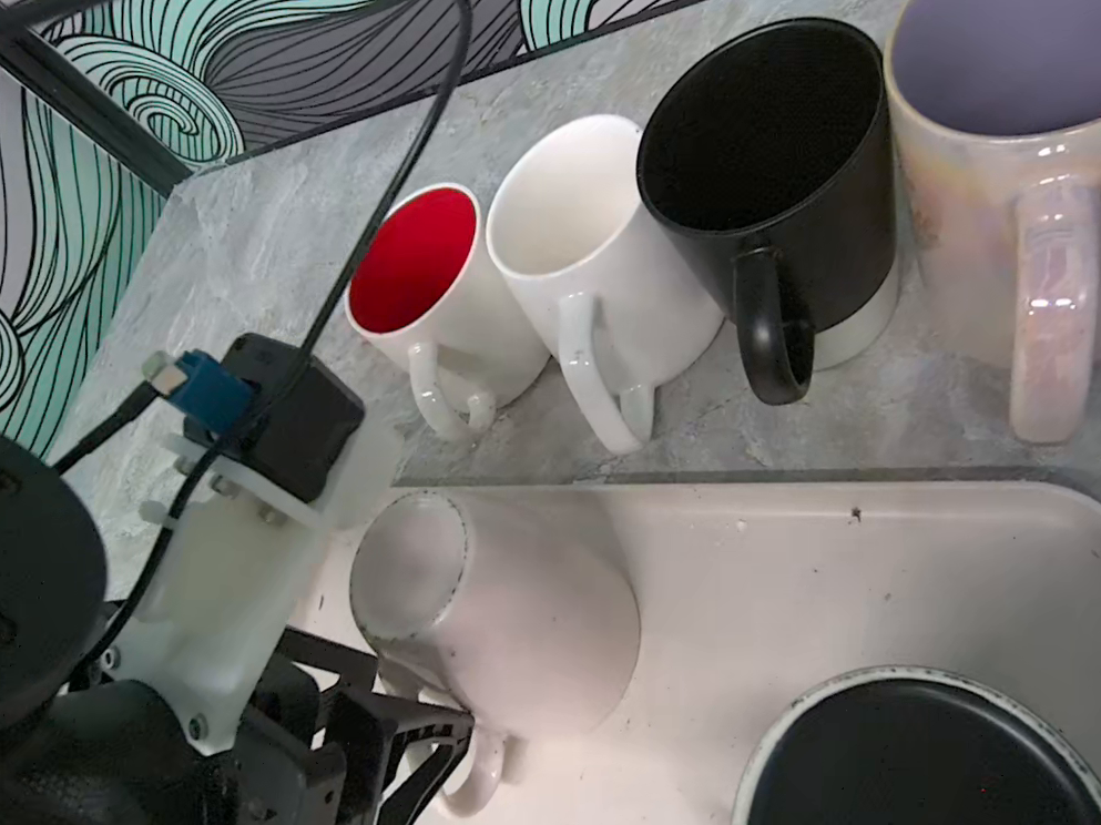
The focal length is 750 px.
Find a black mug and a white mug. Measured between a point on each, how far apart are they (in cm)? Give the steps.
Black mug: pixel (763, 171), depth ≈ 30.9 cm
White mug: pixel (615, 301), depth ≈ 30.6 cm
Gap in the image plane ≈ 7.9 cm
Depth gap = 30.9 − 30.6 = 0.3 cm
Distance = √(gap in the image plane² + depth gap²) = √(7.9² + 0.3²) = 7.9 cm
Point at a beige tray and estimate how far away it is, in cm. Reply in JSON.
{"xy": [793, 582], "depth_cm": 29.1}
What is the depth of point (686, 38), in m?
0.456
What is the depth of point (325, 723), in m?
0.205
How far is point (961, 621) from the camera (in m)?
0.257
